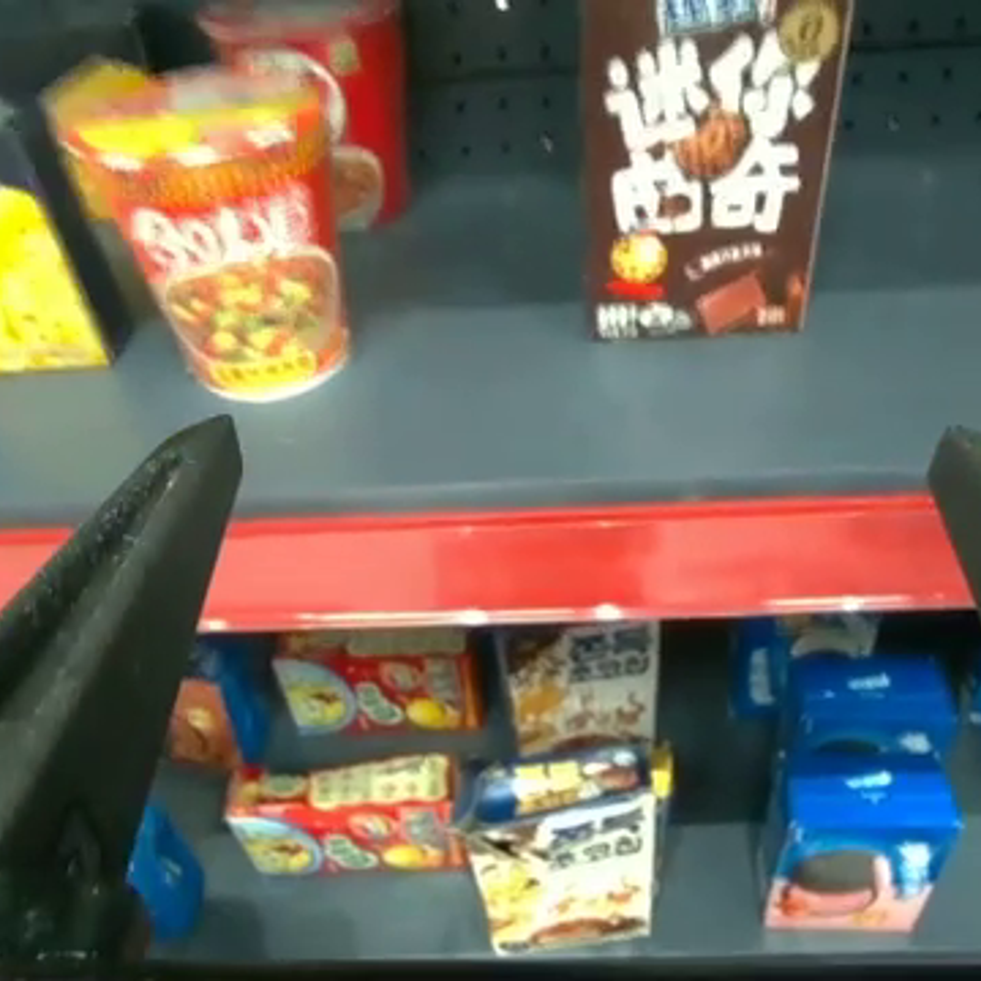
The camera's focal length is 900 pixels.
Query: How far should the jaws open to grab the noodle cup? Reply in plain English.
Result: I'd estimate 7.5 cm.
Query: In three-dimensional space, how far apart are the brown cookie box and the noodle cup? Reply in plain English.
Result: Roughly 17.3 cm.
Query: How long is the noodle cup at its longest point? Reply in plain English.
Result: Best guess, 12.6 cm.
